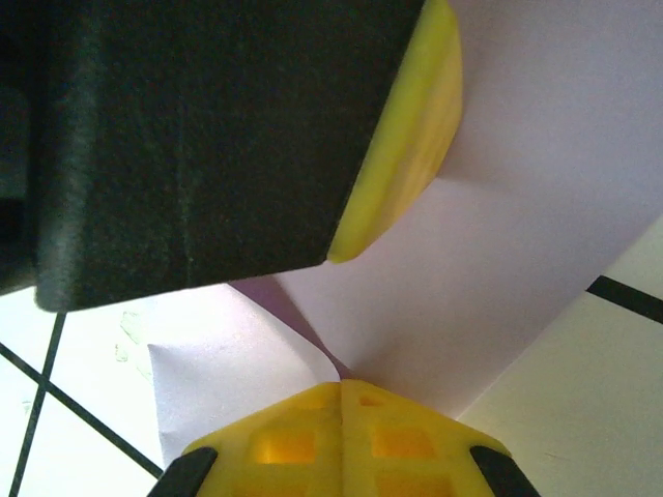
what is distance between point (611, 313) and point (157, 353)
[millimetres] ~111 mm
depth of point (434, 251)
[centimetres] ~8.7 cm
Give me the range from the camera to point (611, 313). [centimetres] ~7.6 cm
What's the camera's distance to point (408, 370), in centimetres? ~9.1 cm
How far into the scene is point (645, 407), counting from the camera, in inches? ~3.0 in
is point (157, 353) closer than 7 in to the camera yes
